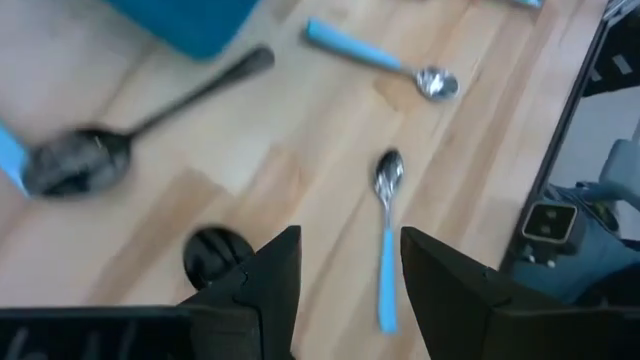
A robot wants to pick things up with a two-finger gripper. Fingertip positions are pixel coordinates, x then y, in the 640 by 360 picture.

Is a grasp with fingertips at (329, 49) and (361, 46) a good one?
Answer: No

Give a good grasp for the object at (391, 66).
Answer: [[350, 70], [358, 32]]

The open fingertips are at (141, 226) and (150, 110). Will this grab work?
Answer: No

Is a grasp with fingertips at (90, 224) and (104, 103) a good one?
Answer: Yes

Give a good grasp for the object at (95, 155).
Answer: [[67, 218], [99, 109]]

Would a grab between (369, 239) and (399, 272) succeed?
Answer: No

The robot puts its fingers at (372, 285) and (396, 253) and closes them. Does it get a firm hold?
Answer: No

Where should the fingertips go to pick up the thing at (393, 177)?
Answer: [[372, 245], [396, 244]]

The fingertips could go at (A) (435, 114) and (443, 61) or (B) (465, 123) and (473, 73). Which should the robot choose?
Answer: A

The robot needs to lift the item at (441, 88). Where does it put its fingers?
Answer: [[433, 111], [440, 61]]

